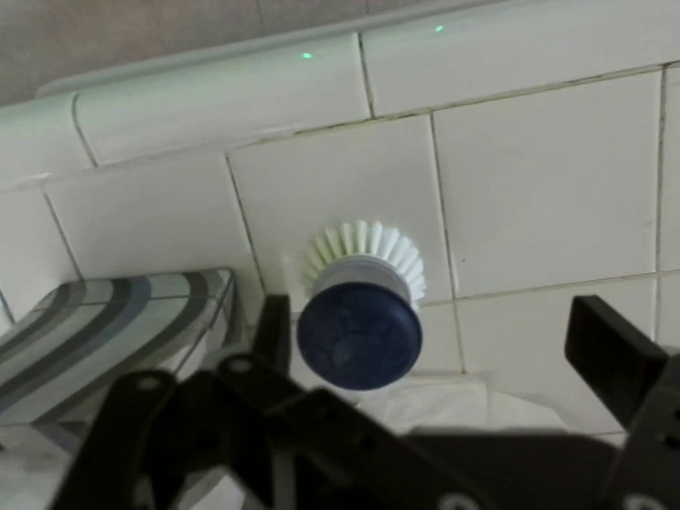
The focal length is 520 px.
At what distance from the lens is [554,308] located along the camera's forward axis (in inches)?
12.01

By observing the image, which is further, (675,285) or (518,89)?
(675,285)

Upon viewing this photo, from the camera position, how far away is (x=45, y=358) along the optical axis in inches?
9.33

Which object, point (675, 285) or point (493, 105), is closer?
point (493, 105)

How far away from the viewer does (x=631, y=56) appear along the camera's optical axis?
0.25 metres

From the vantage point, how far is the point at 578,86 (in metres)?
0.26

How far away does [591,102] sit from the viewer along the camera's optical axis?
257 mm

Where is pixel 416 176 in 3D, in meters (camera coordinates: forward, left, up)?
(0.278, -0.041, 0.042)

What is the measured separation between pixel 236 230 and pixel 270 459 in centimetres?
21.1

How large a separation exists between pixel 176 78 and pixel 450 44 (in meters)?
0.14

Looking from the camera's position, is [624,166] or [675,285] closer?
[624,166]

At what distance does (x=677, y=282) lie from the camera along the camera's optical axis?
294 mm

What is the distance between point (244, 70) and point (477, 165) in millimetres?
129

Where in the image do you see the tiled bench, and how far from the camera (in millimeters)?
(557, 185), 275 millimeters

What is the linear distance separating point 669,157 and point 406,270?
14.5cm

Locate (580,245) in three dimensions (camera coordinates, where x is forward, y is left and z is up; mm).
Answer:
(288, -132, 5)

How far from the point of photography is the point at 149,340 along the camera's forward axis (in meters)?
0.24

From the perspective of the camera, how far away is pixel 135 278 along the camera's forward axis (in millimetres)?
311
